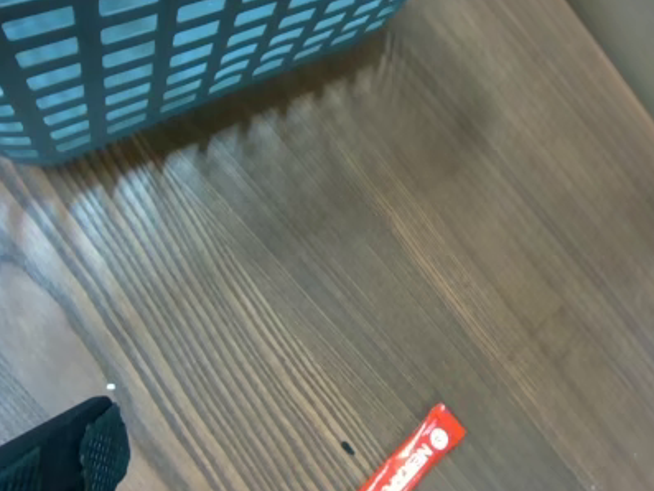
the red packet L/R of the fingertips: Right
the red packet depth along approach from the jaw tips: 236 mm
the red packet height off gripper centerline, wrist view: 251 mm down
